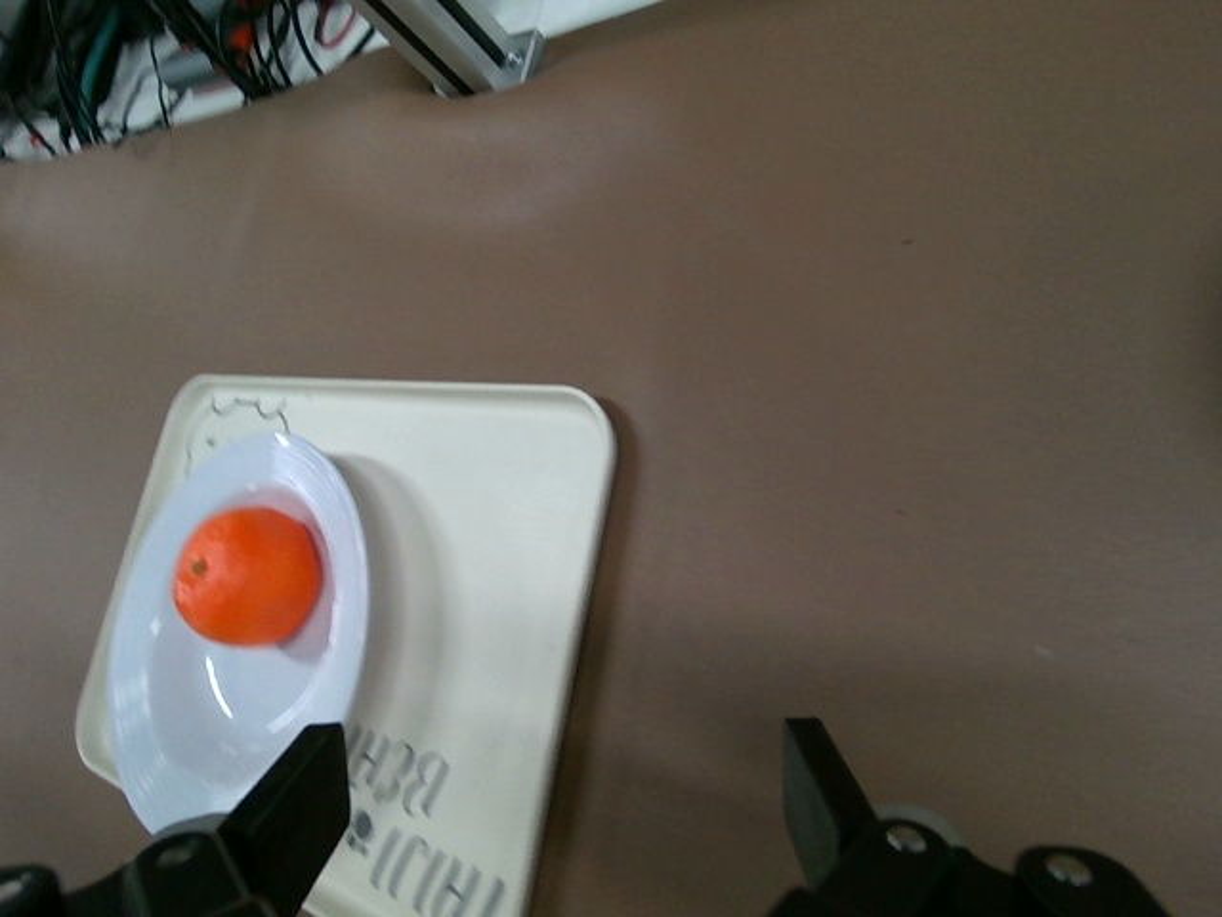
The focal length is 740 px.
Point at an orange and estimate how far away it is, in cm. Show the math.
Position in the image: (249, 574)
Edge pixels: (248, 507), (248, 644)
Size in the image = 644 - 507 = 137 px
Actual size ≈ 7.1 cm
Depth = focal length · actual size / size in the image = 740 · 7.1 / 137 = 38.4 cm
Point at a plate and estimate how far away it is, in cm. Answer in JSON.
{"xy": [205, 711], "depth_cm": 43.9}
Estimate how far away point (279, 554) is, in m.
0.379
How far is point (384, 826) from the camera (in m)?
0.350
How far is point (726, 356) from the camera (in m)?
0.323
